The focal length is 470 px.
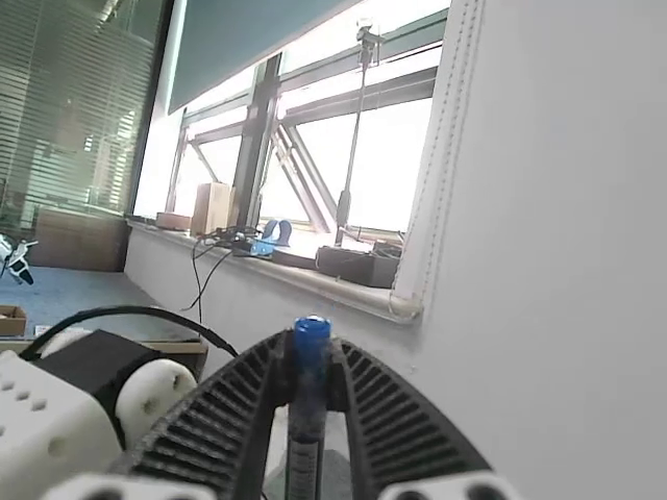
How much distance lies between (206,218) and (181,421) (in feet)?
5.76

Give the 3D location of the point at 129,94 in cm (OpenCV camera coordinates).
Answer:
(-119.3, -87.6, 264.4)

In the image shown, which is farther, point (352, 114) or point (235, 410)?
point (352, 114)

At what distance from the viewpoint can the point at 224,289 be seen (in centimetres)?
137.5

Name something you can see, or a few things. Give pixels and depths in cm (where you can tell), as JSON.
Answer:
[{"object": "pale wall", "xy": [563, 230], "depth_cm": 52.2}, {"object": "window sill", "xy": [315, 277]}]

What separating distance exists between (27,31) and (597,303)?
112.44 inches

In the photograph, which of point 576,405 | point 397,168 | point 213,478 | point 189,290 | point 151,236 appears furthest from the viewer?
point 151,236

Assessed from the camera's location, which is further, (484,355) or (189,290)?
(189,290)

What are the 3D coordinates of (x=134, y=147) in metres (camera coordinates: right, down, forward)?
(-1.184, -0.588, 2.687)

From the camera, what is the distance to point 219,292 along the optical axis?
140.5 centimetres

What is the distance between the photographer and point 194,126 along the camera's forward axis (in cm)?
248.3

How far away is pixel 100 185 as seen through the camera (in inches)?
102.87

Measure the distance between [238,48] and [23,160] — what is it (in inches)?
57.57

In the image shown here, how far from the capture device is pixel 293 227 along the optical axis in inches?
58.21

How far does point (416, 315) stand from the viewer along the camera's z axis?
67.5cm

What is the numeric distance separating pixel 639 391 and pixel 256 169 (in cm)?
154.7

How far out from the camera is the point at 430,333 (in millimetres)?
651

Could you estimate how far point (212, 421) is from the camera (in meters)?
0.09
